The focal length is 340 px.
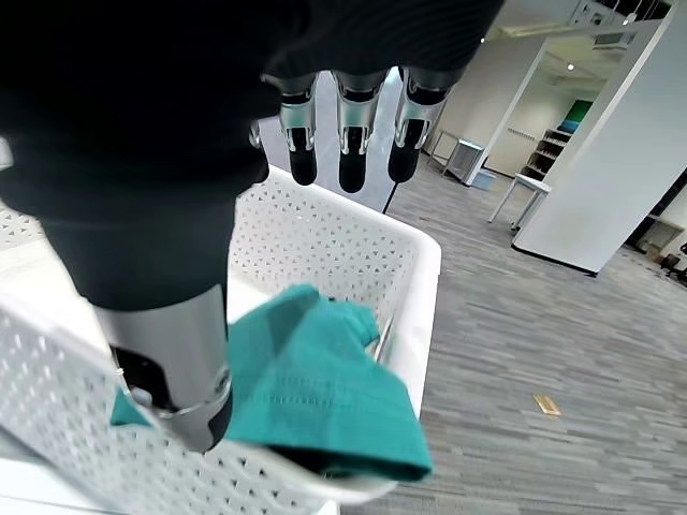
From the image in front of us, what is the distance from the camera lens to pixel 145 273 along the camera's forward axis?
5.7 centimetres

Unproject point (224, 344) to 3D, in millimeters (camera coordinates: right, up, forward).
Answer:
(-24, -17, 81)

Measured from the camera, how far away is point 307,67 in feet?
0.244

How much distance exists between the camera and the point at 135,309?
6.2 cm

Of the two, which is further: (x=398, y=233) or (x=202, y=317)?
(x=398, y=233)

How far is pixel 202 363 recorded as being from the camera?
0.075 meters

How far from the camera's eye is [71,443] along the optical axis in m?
0.185

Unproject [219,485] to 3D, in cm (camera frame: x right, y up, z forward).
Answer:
(-4.5, -9.0, 14.3)

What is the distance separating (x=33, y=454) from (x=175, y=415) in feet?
0.694

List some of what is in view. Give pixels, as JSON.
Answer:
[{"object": "teal cloth", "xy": [305, 385]}]

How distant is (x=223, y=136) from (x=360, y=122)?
0.409 feet

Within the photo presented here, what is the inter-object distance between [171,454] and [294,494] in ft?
0.204

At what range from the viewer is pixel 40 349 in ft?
0.498

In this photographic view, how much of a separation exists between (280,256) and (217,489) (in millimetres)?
261

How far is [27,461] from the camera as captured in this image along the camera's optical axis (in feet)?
0.666

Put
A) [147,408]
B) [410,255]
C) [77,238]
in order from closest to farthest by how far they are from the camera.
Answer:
[77,238]
[147,408]
[410,255]

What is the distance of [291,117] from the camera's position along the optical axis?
15.7 cm

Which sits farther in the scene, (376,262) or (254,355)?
(376,262)
